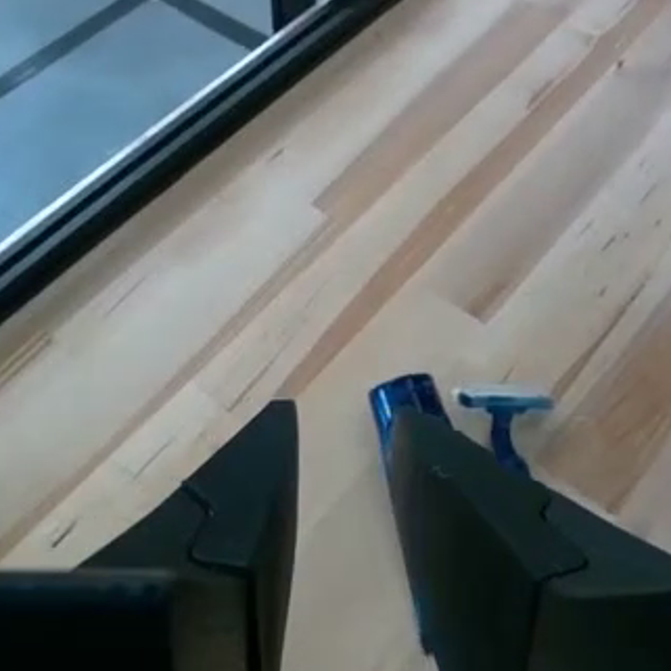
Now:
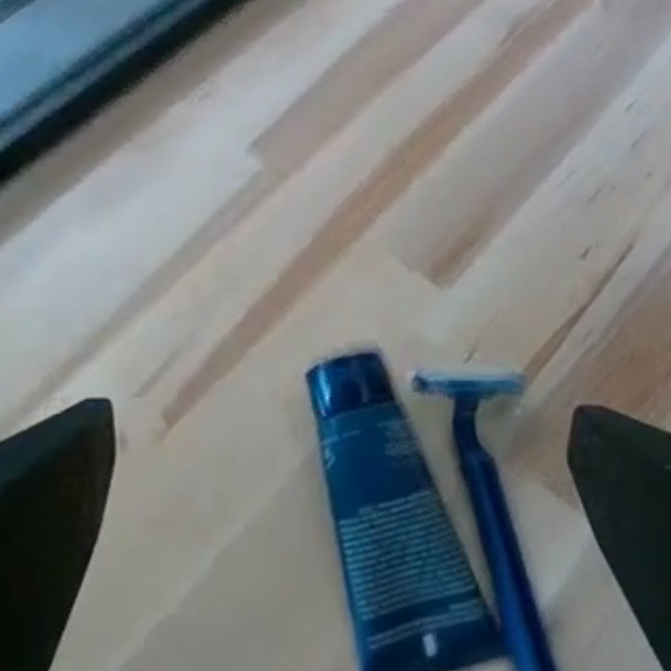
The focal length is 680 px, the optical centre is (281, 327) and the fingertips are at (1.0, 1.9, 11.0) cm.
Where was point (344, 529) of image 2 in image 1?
[404, 519]
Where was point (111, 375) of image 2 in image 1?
[207, 393]
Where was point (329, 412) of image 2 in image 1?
[389, 423]
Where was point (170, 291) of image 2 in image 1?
[252, 323]
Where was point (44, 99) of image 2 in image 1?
[140, 166]
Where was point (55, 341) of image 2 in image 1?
[159, 365]
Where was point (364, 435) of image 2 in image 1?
[419, 442]
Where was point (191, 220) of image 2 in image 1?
[267, 264]
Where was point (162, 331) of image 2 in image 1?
[247, 357]
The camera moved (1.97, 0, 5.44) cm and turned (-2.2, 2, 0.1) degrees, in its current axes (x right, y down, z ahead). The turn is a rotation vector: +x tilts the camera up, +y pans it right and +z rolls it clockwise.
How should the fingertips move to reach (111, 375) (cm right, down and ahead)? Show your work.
Match in image 1: (207, 393)
Lens distortion: small
With the camera's turn undone = (207, 393) rotated by (2.2, -2, -0.1) degrees = (183, 367)
Disparity in x = 183 - 111 = 72 px
Pixels from centre = 183 - 281 = -98 px
Depth = (focal length · move right - pixels from centre · move ahead) / disparity = (680 · 1.97 - (-98) · 5.44) / 72 = (1339.6 - (-533.12)) / 72 = 1872.72 / 72 = 26.0 cm
Right of the camera = (x - centre x) · depth / focal length = (111 - 281) · 26.0 / 680 = -6.5 cm
Down from the camera = (y - centre y) · depth / focal length = (375 - 327) · 26.0 / 680 = 1.8 cm
From the fingertips = (right, down, depth) - fingertips = (-6.5, 1.8, 26.0) - (1.0, 1.9, 11.0) = (-7.5, -0.1, 15.0) cm
Between the fingers? no
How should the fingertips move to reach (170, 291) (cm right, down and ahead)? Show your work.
Match in image 1: (252, 323)
Lens distortion: small
With the camera's turn undone = (252, 323) rotated by (2.2, -2, -0.1) degrees = (228, 297)
Disparity in x = 228 - 170 = 58 px
Pixels from centre = 228 - 281 = -53 px
Depth = (focal length · move right - pixels from centre · move ahead) / disparity = (680 · 1.97 - (-53) · 5.44) / 58 = (1339.6 - (-288.32)) / 58 = 1627.92 / 58 = 28.1 cm
Right of the camera = (x - centre x) · depth / focal length = (170 - 281) · 28.1 / 680 = -4.6 cm
Down from the camera = (y - centre y) · depth / focal length = (291 - 327) · 28.1 / 680 = -1.5 cm
From the fingertips = (right, down, depth) - fingertips = (-4.6, -1.5, 28.1) - (1.0, 1.9, 11.0) = (-5.6, -3.4, 17.1) cm
Between the fingers? no
